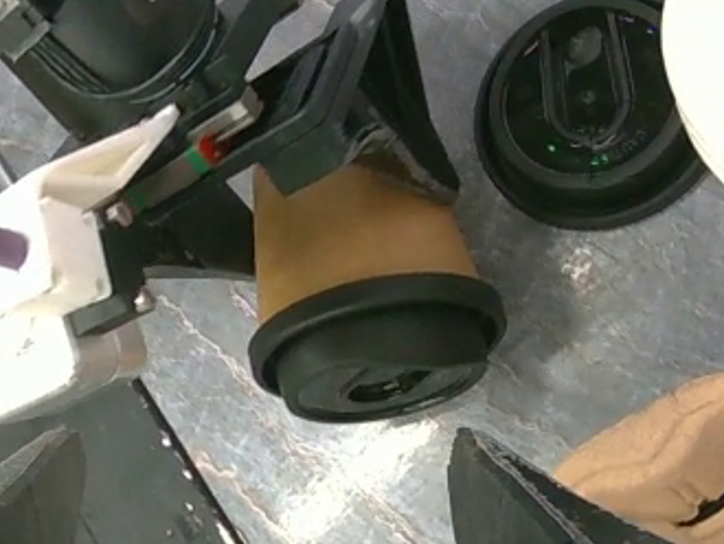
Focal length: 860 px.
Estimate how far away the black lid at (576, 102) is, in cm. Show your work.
Real size ≈ 8.2 cm
Opposite edges: (552, 7), (608, 226)
Size in pixels = √((608 - 552)² + (226 - 7)²) = 226 px
Distance from the camera = focal length · real size / size in pixels = 860 · 8.2 / 226 = 31.2 cm
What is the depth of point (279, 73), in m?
0.232
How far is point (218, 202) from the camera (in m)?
0.319
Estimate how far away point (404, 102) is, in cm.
27.4
